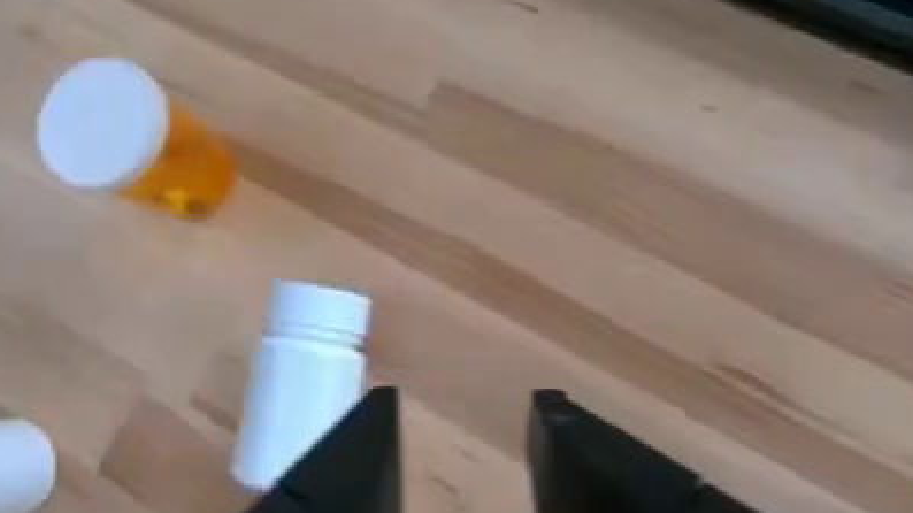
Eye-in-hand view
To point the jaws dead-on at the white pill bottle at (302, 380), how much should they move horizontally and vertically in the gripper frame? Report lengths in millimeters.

The alignment correction needed for the white pill bottle at (302, 380) in the gripper's frame is 46 millimetres to the left and 63 millimetres down.

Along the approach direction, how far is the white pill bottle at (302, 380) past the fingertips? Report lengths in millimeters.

Depth-wise, along the approach, the white pill bottle at (302, 380) lies in front of the fingers by 130 millimetres.

